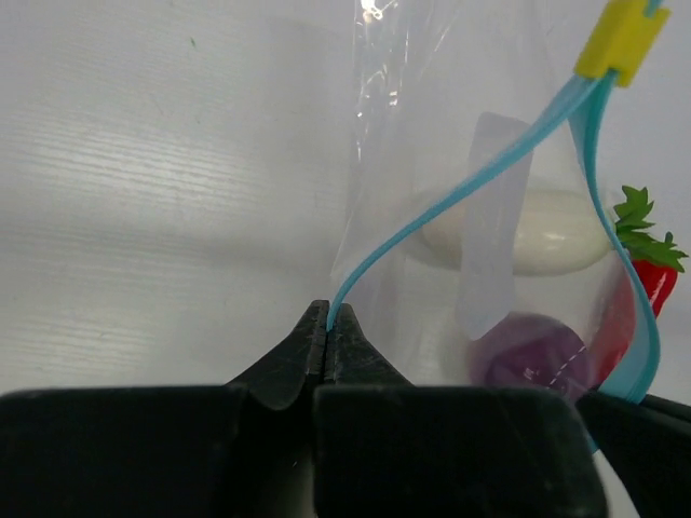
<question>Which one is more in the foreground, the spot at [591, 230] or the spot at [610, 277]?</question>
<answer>The spot at [591, 230], I think.</answer>
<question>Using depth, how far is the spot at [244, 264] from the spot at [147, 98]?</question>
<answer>About 11.0 cm, straight-line.</answer>
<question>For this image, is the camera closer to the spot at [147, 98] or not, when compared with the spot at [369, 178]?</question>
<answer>yes</answer>
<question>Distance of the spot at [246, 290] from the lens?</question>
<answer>Looks like 26.4 cm.</answer>
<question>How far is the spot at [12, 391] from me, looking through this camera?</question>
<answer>Estimated at 23.7 cm.</answer>
